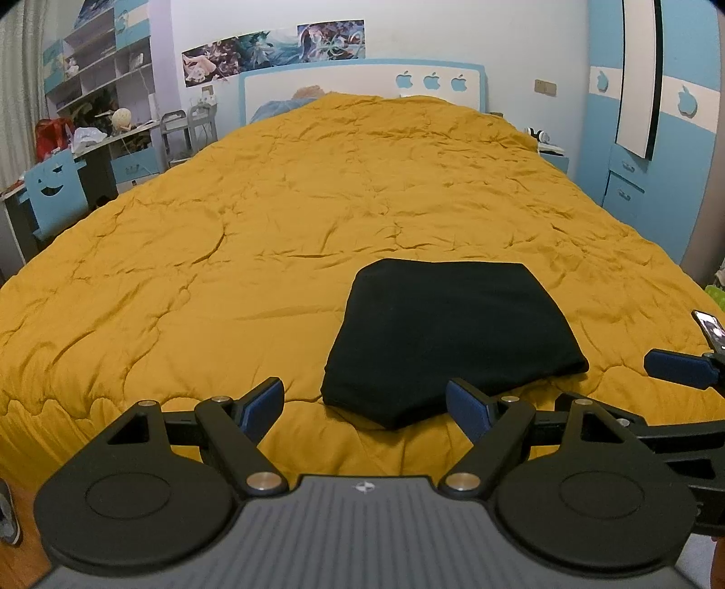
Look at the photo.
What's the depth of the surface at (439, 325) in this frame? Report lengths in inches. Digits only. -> 10.2
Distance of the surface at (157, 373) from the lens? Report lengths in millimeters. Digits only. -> 221
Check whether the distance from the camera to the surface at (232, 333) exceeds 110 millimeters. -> yep
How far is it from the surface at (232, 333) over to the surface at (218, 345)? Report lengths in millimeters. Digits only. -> 20
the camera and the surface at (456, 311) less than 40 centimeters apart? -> yep
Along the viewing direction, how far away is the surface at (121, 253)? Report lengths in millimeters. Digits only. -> 484
